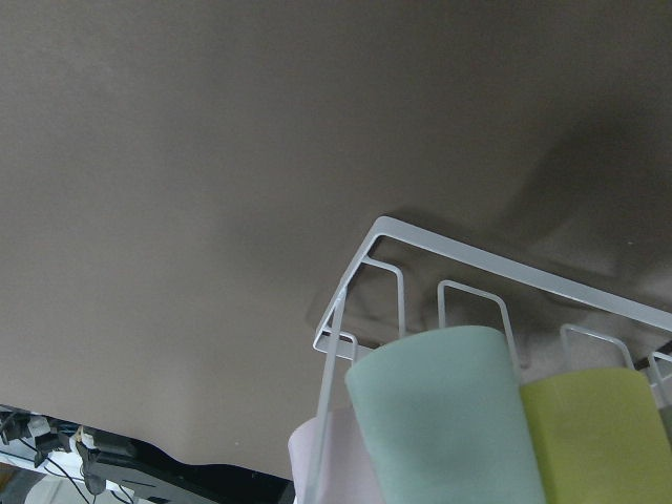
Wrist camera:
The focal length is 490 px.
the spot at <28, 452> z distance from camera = 909 millimetres.
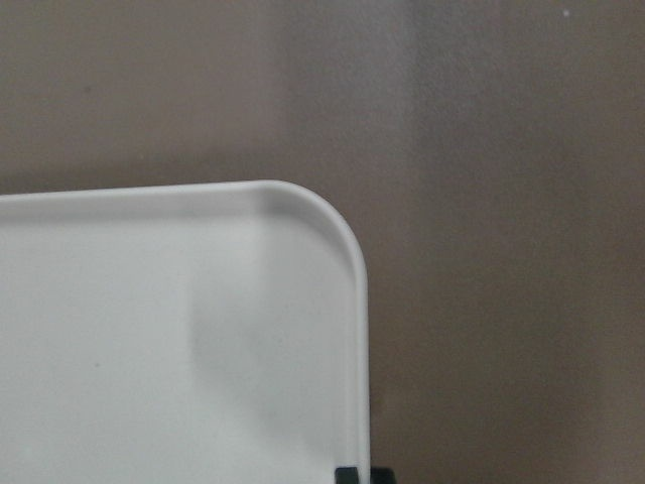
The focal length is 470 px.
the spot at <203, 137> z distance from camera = 224 millimetres.
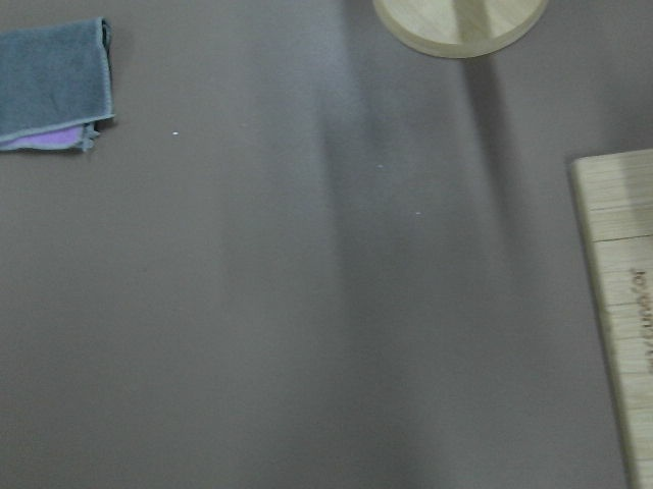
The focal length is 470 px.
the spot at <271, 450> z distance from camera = 339 millimetres.
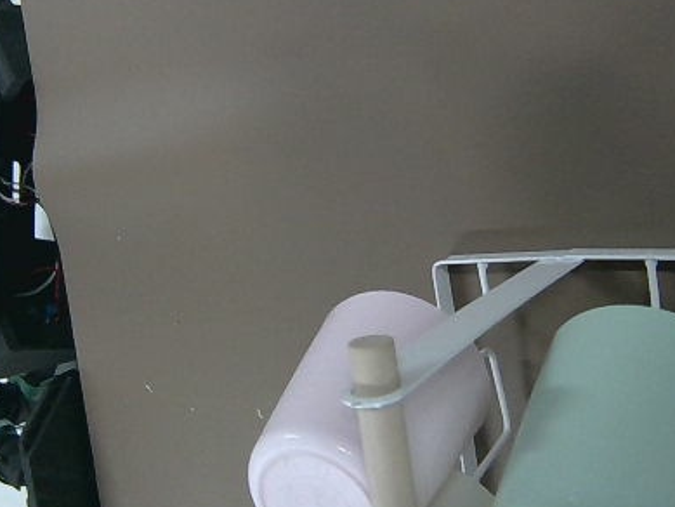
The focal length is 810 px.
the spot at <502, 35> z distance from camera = 365 millimetres.
